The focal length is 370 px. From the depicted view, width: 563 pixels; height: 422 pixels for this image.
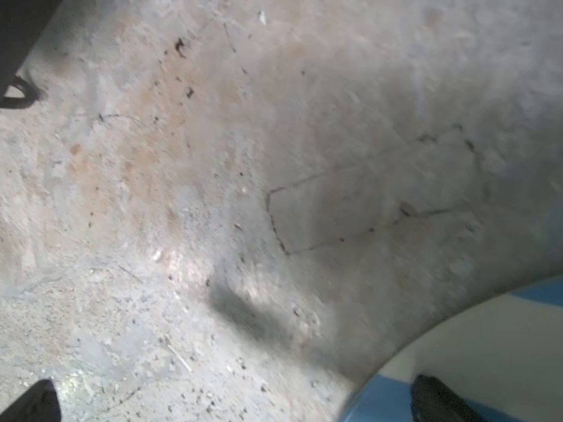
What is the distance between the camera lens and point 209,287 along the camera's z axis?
4.79 inches

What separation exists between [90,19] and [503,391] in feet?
0.519

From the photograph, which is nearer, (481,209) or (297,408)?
(481,209)

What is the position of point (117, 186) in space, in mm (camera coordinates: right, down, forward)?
(-60, -8, 127)

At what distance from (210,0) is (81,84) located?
0.058 meters

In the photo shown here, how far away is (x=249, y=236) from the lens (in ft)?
0.376

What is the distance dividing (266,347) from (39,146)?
0.114 meters

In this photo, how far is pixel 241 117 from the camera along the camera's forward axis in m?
0.109

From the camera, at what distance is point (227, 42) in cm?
10.7

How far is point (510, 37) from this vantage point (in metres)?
0.088

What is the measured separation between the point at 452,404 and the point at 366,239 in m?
0.039

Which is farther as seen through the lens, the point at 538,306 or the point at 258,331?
the point at 258,331

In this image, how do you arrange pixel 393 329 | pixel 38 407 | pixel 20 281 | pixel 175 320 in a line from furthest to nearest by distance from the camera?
pixel 20 281
pixel 175 320
pixel 393 329
pixel 38 407

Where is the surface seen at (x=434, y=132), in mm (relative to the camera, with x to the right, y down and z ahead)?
(37, -18, 95)

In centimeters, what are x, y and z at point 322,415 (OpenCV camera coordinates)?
(1.1, 5.7, 11.6)

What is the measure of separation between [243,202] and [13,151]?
10.6 cm

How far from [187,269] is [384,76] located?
0.081m

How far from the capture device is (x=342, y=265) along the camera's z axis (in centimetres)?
10.7

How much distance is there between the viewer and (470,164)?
0.310 feet

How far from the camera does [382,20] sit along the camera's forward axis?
94 mm

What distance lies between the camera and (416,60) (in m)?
0.094

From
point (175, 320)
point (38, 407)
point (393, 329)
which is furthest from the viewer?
point (175, 320)

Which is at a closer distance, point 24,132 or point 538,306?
point 538,306
